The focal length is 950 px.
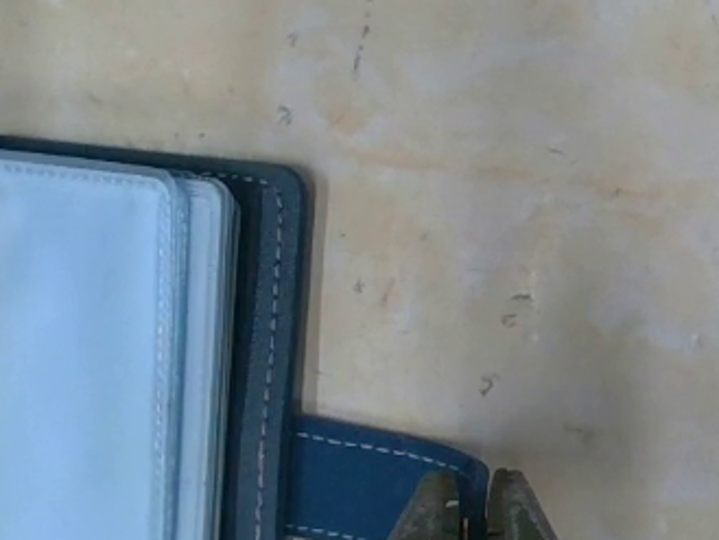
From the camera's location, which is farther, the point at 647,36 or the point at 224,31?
the point at 224,31

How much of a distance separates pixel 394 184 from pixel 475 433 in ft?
0.14

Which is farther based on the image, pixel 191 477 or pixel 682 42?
pixel 191 477

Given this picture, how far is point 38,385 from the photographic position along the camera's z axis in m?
0.17

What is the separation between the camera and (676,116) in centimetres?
14.2

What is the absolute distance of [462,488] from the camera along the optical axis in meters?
0.14

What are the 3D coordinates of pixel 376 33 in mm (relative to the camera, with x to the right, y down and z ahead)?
(3, -37, 156)

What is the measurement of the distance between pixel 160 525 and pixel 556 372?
0.07 metres

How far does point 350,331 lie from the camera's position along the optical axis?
0.16 metres

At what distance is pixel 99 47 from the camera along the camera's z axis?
0.17 meters

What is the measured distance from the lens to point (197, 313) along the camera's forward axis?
0.524 ft

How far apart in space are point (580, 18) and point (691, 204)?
3.3 centimetres

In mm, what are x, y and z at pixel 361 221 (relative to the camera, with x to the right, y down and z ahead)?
(1, -8, 159)

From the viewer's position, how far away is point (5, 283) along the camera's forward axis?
16.9 cm

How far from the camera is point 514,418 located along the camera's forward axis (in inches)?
6.02

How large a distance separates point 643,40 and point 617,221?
28mm

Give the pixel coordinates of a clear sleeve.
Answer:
(49, 423)
